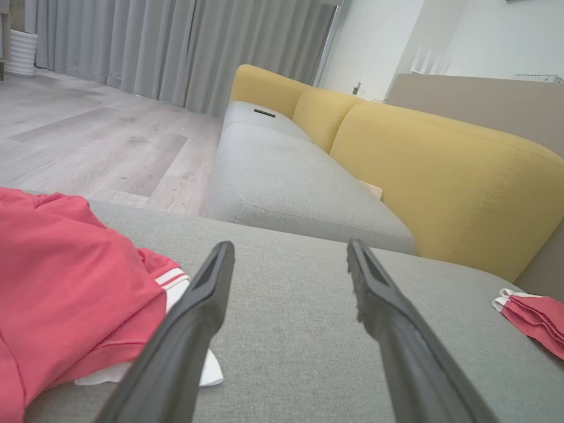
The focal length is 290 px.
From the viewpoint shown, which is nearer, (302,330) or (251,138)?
(302,330)

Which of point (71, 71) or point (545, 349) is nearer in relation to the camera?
point (545, 349)

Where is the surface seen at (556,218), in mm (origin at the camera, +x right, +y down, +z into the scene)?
(746, 17, 739)

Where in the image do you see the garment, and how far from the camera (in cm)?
[42, 282], 19.8 cm

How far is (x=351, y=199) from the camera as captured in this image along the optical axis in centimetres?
84.8

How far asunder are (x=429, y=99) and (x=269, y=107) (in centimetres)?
169.1

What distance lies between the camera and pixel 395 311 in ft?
0.23

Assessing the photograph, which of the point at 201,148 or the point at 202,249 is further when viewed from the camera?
the point at 201,148

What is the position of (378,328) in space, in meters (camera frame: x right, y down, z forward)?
(0.026, 0.032, 0.076)

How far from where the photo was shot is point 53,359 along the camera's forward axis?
0.537 ft

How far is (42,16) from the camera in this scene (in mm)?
2970

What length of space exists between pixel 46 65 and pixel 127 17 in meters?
1.06

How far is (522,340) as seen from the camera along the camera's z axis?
0.39m

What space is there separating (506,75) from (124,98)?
317.7 centimetres

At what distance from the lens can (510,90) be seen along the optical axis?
1.04m

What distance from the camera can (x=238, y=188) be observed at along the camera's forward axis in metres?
0.74

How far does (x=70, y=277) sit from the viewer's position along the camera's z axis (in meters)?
0.20

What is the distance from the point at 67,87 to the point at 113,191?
2213 millimetres
